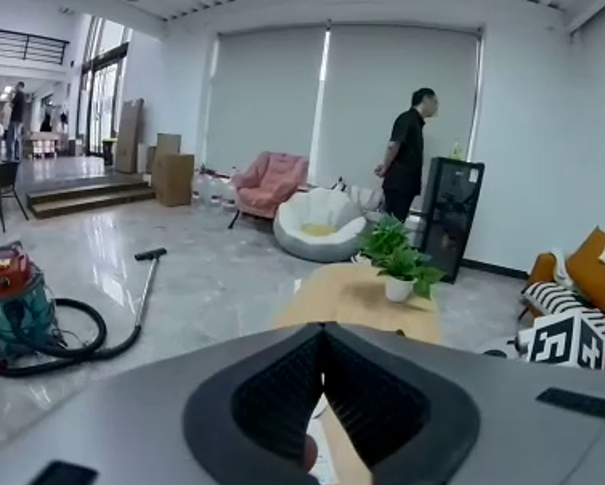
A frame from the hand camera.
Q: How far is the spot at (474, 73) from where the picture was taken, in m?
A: approx. 1.812 m
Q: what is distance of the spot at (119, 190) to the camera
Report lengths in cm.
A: approx. 306.0 cm
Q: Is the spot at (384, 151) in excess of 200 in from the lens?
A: no
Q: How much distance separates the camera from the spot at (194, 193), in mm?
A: approx. 3202 mm
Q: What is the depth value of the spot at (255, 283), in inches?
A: approx. 68.8 in
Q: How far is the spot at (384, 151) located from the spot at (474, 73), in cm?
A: approx. 134.0 cm
